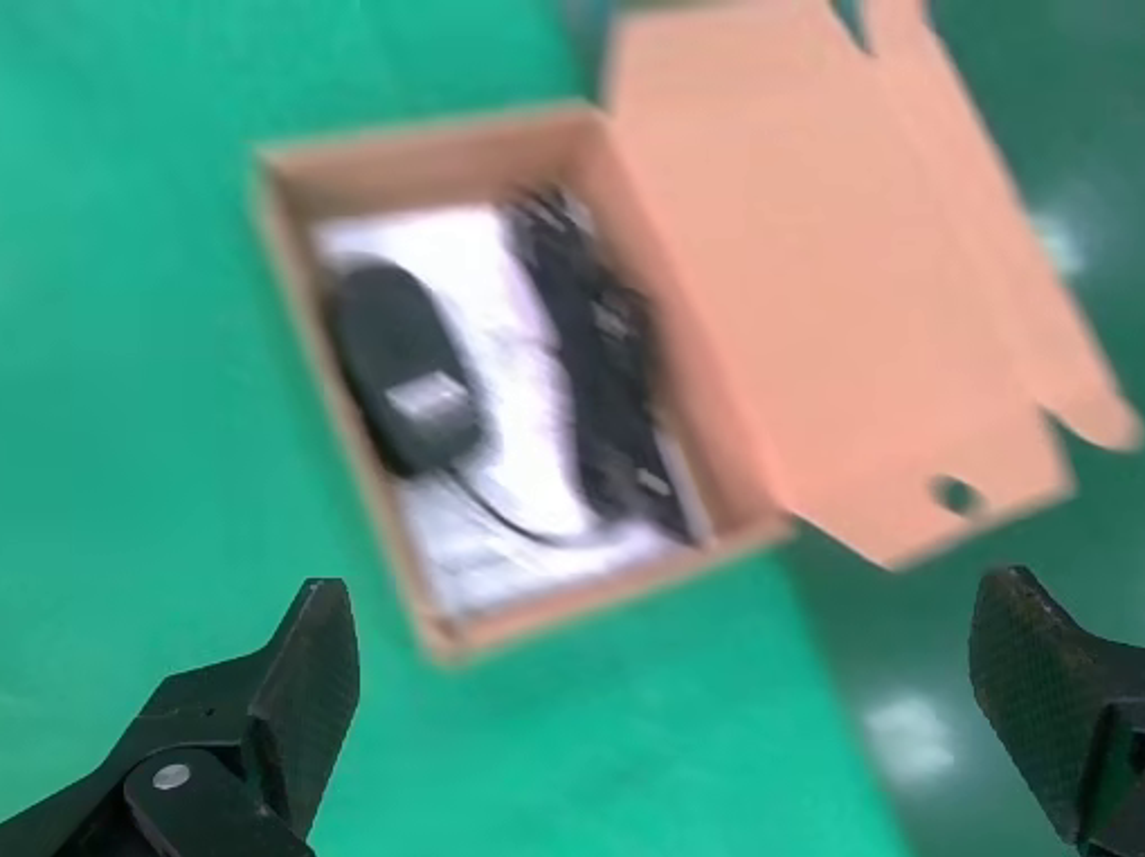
| the mouse span | 10.7 cm |
| the mouse range from camera | 46.0 cm |
| width across the mouse | 5.3 cm |
